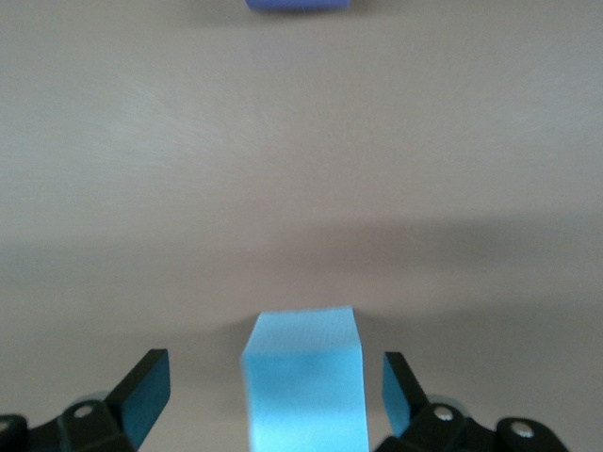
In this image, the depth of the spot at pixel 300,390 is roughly 17.1 cm.
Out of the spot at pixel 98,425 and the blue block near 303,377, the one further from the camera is the blue block near 303,377.
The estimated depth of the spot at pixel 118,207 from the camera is 22.8 cm.
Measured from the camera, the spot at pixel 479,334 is 23.3 cm away.
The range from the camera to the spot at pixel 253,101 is 21.8 cm.
